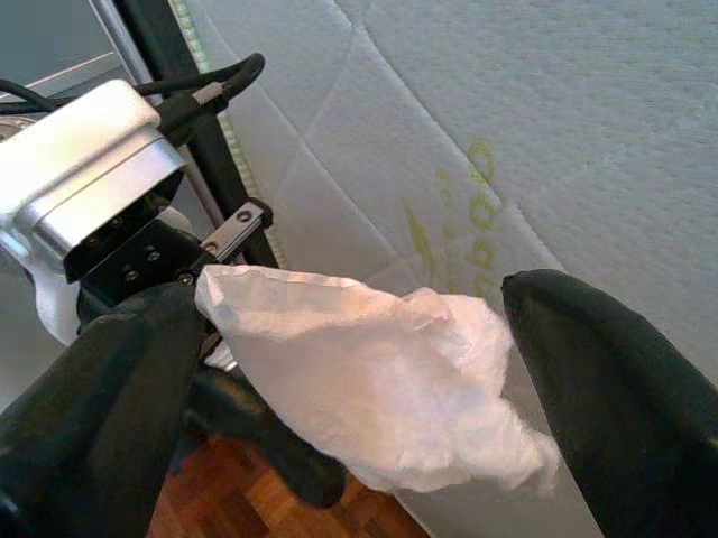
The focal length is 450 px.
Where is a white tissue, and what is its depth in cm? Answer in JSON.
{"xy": [387, 380], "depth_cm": 9.9}
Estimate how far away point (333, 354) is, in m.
0.096
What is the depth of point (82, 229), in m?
0.108
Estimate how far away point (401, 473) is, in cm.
9.5
